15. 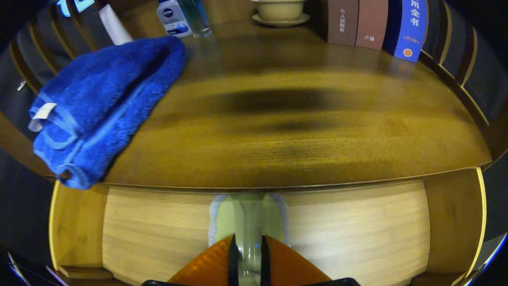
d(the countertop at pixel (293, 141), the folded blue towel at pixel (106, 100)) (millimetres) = 151
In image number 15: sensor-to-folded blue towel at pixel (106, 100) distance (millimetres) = 118
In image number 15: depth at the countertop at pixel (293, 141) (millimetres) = 124
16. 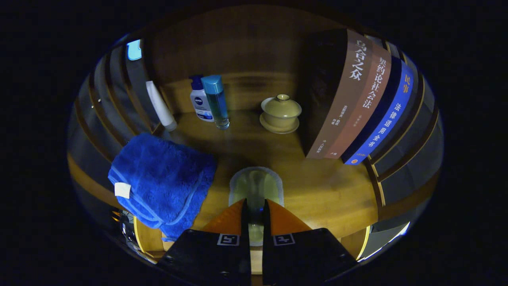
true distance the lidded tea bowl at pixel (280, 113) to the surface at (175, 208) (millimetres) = 246
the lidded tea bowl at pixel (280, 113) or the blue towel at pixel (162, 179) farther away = lidded tea bowl
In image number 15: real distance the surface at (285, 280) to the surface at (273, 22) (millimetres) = 320
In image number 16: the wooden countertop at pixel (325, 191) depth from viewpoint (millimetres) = 193
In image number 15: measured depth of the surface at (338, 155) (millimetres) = 114
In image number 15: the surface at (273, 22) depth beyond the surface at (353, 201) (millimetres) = 51
